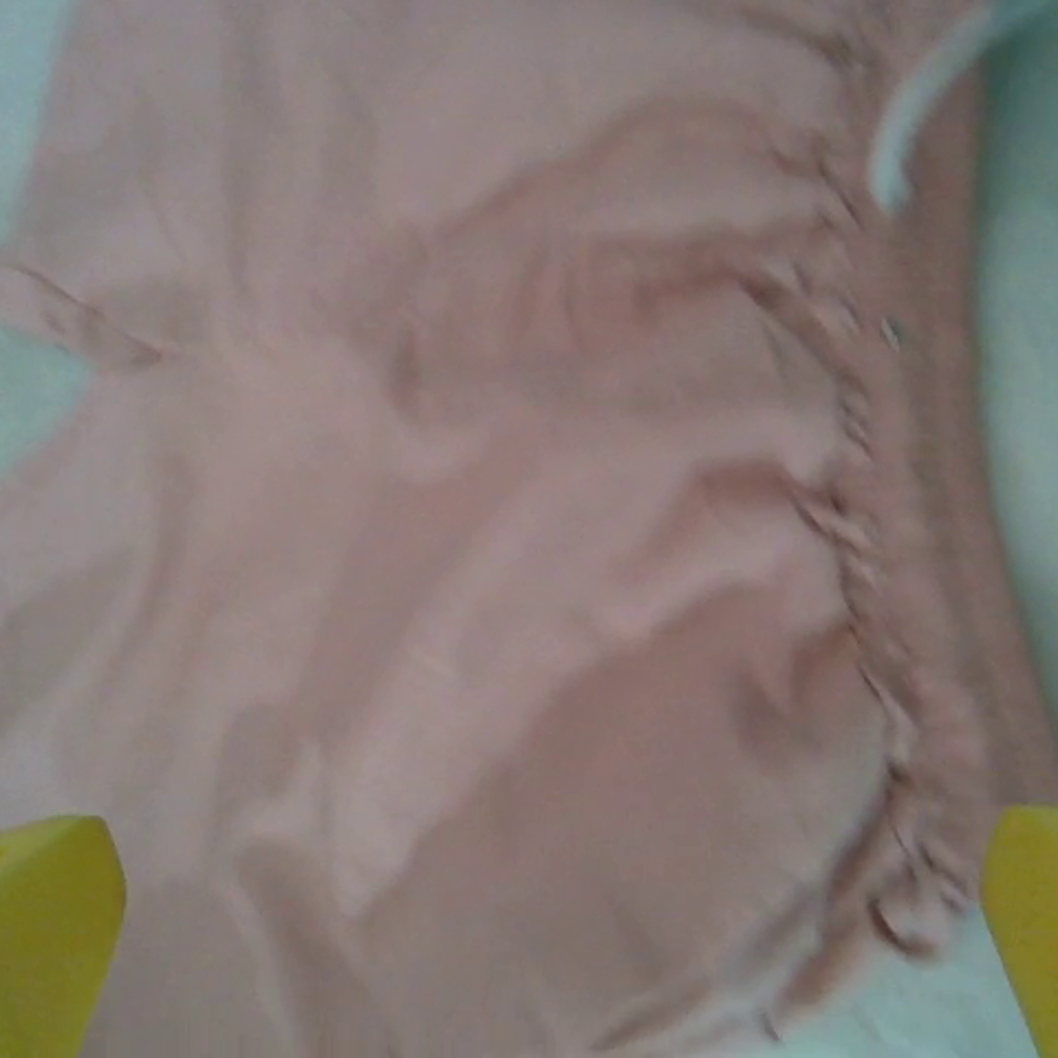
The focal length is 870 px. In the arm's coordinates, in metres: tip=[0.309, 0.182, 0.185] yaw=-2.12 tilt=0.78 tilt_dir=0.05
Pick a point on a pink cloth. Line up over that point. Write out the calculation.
Pink cloth: pixel (492, 594)
Going straight down, the gripper lands at: (848, 744)
Error right in the picture ≈ -0.117 m
Error up in the picture ≈ 0.048 m
Picture right, in the arm's axes = (cos(yaw), sin(yaw)) = (cos(-2.12), sin(-2.12)) = (-0.522, -0.853)
Picture up, in the arm's axes = (-sin(yaw), cos(yaw)) = (0.853, -0.522)
Move = error right * picture right + error up * picture up = -0.117 * (-0.522, -0.853) + 0.048 * (0.853, -0.522) = (0.102, 0.075) m
New position = tip + move = (0.309, 0.182) + (0.102, 0.075) = (0.411, 0.257) m
Distance to move = sqrt(0.102^2 + 0.075^2) = 0.127 m
Already lined up (within 0.02 m)? 0.127 >= 0.02, so no
